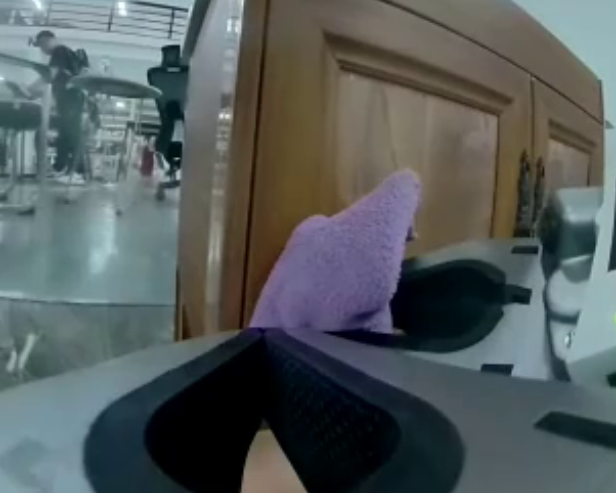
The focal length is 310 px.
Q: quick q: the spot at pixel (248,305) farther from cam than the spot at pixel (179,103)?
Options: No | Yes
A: No
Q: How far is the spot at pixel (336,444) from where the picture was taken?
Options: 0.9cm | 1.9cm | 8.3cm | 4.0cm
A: 8.3cm
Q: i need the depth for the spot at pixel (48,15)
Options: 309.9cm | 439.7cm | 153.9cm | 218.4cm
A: 309.9cm
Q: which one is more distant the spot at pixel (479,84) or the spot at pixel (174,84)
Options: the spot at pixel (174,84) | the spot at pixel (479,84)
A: the spot at pixel (174,84)
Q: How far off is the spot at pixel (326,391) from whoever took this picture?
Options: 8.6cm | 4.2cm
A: 8.6cm
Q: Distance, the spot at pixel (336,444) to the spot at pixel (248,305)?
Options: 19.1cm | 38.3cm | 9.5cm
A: 9.5cm
